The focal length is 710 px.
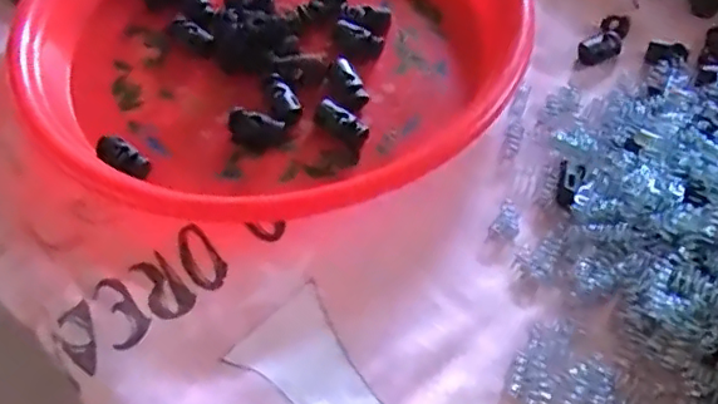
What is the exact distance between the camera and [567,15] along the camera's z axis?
0.385 meters

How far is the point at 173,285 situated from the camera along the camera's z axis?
11.68 inches

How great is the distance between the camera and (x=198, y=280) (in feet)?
0.975

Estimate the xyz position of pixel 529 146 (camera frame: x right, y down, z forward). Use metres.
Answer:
(0.080, -0.026, 0.334)

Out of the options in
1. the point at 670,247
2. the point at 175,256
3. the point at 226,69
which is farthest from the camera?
the point at 226,69

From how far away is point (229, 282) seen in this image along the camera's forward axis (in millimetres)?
297

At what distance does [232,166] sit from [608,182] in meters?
0.168

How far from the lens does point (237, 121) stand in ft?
1.093

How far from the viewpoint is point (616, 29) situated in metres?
0.373

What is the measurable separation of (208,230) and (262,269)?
0.104 ft

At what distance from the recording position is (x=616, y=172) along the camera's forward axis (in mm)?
308

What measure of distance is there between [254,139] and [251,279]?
71 mm

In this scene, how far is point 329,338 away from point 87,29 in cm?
22.2

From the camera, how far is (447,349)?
0.274 meters

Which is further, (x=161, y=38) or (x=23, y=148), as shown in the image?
(x=161, y=38)

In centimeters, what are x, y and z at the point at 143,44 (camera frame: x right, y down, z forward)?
(-11.3, -8.3, 37.4)

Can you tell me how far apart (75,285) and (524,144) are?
208 mm

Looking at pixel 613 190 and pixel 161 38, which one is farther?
pixel 161 38

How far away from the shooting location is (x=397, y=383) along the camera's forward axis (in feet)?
0.876

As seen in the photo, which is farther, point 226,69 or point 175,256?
point 226,69

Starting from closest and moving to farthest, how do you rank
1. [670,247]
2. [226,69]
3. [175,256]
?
[670,247] < [175,256] < [226,69]

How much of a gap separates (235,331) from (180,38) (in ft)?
0.547

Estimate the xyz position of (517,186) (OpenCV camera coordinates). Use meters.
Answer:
(0.072, -0.007, 0.322)
